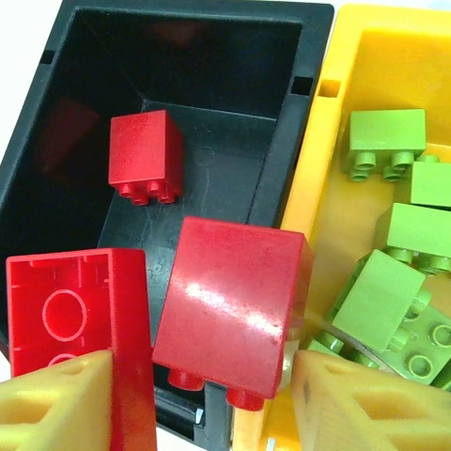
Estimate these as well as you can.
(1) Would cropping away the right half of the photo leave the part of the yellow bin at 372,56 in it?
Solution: no
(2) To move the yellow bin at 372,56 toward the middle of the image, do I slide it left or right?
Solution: left
